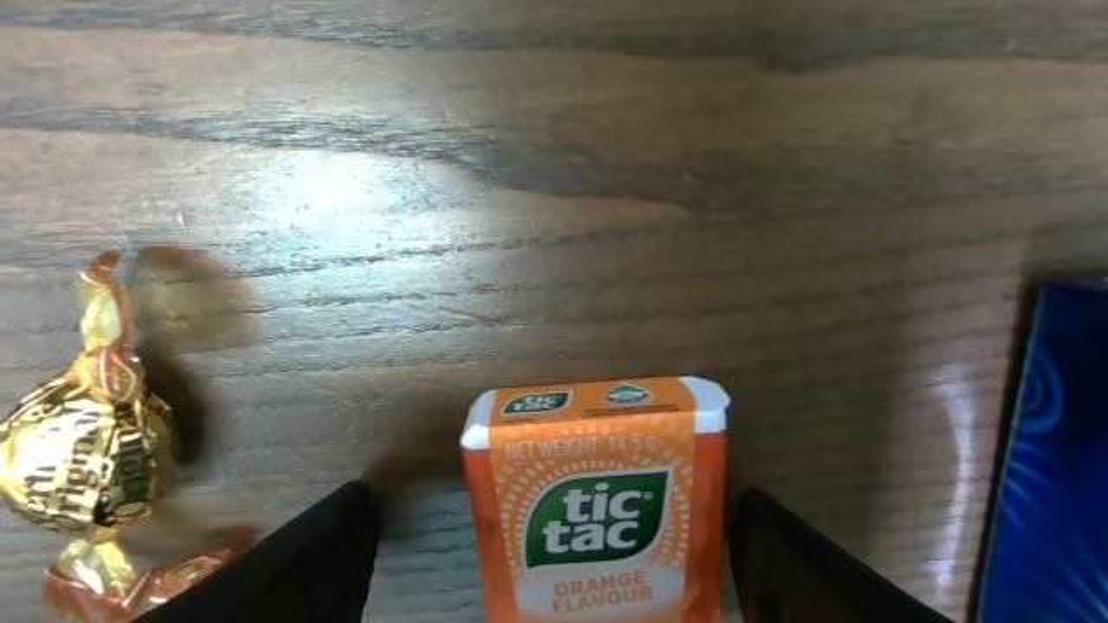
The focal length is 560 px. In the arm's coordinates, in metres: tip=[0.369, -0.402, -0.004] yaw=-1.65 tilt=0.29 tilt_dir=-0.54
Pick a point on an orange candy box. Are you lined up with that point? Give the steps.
Orange candy box: pixel (594, 502)
Spot straight below the gripper: (543, 520)
Offset right in the image ~ 0.006 m
Offset up in the image ~ 0.011 m
Image right, in the arm's axes = (cos(yaw), sin(yaw)) = (cos(-1.65), sin(-1.65)) = (-0.079, -0.997)
Image up, in the arm's axes = (-sin(yaw), cos(yaw)) = (0.997, -0.079)
Move = offset right * image right + offset up * image up = 0.006 * (-0.079, -0.997) + 0.011 * (0.997, -0.079) = (0.010, -0.007) m
Goal = tip + move = (0.369, -0.402) + (0.010, -0.007) = (0.379, -0.409) m
Length of the move = sqrt(0.010**2 + (-0.007)**2) = 0.012 m
Lined up (within 0.02 m)? 0.012 < 0.02, so yes
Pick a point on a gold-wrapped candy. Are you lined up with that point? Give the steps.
Gold-wrapped candy: pixel (78, 452)
Spot straight below the gripper: (543, 520)
Offset right in the image ~ -0.071 m
Offset up in the image ~ 0.017 m
Image right, in the arm's axes = (cos(yaw), sin(yaw)) = (cos(-1.65), sin(-1.65)) = (-0.079, -0.997)
Image up, in the arm's axes = (-sin(yaw), cos(yaw)) = (0.997, -0.079)
Move = offset right * image right + offset up * image up = -0.071 * (-0.079, -0.997) + 0.017 * (0.997, -0.079) = (0.023, 0.069) m
Goal = tip + move = (0.369, -0.402) + (0.023, 0.069) = (0.392, -0.333) m
Length of the move = sqrt(0.023**2 + 0.069**2) = 0.073 m
Lined up (within 0.02 m)? 0.073 >= 0.02, so no
